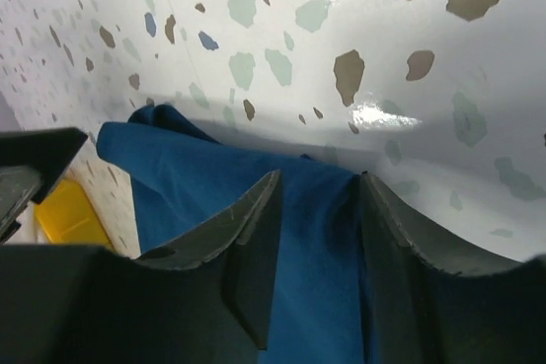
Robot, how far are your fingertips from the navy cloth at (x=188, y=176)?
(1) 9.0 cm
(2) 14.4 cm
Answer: 1
